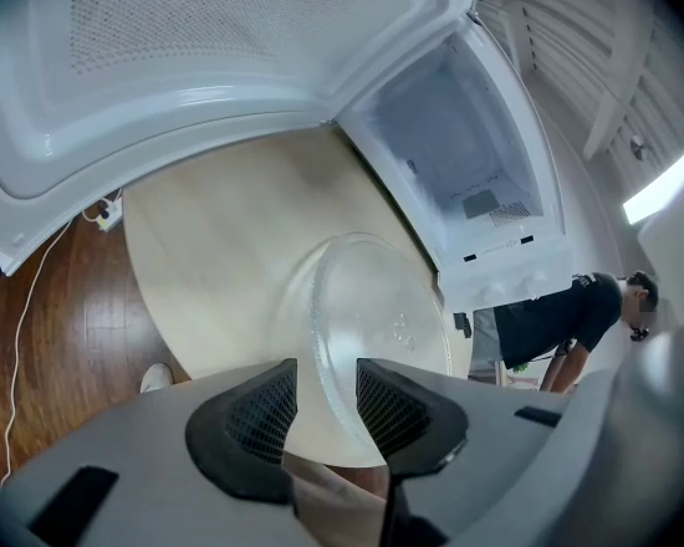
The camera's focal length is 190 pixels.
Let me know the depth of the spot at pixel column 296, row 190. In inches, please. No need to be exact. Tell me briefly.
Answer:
Somewhere near 7 inches.
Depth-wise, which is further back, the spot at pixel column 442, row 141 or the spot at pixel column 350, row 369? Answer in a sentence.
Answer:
The more distant is the spot at pixel column 442, row 141.
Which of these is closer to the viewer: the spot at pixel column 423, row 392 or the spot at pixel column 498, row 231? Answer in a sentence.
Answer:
The nearer one is the spot at pixel column 423, row 392.
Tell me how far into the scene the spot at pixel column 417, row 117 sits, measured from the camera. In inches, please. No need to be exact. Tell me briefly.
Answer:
About 14 inches from the camera.
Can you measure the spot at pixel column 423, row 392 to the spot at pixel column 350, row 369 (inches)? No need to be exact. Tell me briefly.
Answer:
Roughly 4 inches in a straight line.
